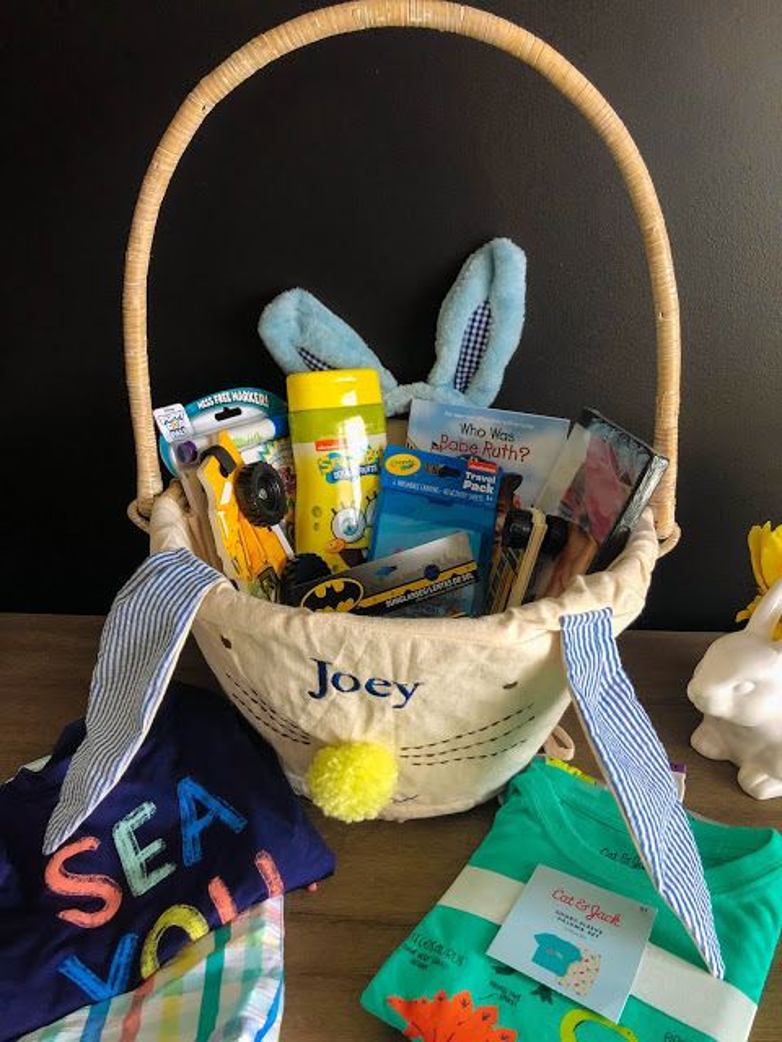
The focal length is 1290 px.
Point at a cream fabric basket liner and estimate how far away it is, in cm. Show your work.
Pixel: (406, 674)
Edges: (210, 665), (562, 684)
Apparent span = sqrt((562 - 210)^2 + (684 - 665)^2) = 353 px
True span ≈ 21.7 cm
Depth = focal length * true span / apparent span = 1290 * 21.7 / 353 = 79.3 cm
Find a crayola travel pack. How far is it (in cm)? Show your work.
Pixel: (435, 505)
Edges: (380, 484), (492, 525)
Apparent span = sqrt((492 - 380)^2 + (525 - 484)^2) = 119 px
True span ≈ 9.0 cm
Depth = focal length * true span / apparent span = 1290 * 9.0 / 119 = 97.6 cm
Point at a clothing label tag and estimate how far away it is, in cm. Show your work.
Pixel: (575, 940)
Edges: (512, 909), (637, 969)
Apparent span = sqrt((637 - 512)^2 + (969 - 909)^2) = 139 px
True span ≈ 8.6 cm
Depth = focal length * true span / apparent span = 1290 * 8.6 / 139 = 79.8 cm
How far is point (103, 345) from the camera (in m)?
1.056
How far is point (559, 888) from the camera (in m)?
0.829
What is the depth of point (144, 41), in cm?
94.5
